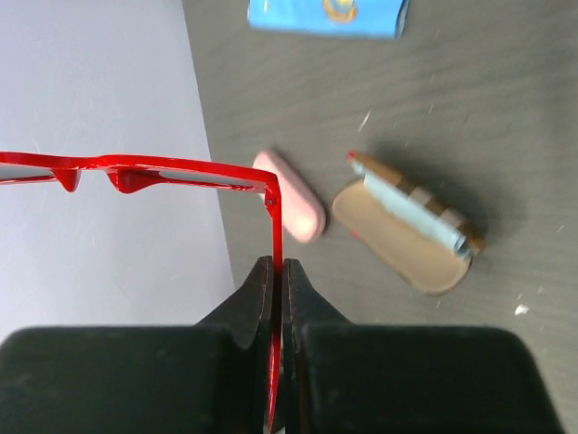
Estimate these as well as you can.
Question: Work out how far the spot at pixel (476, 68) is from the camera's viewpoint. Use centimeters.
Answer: 30.2

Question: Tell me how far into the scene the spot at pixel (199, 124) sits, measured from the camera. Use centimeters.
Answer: 80.0

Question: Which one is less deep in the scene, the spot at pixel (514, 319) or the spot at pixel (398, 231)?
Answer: spot at pixel (514, 319)

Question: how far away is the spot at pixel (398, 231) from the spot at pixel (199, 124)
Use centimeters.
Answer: 56.7

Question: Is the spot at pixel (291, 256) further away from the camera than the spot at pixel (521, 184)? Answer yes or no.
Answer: Yes

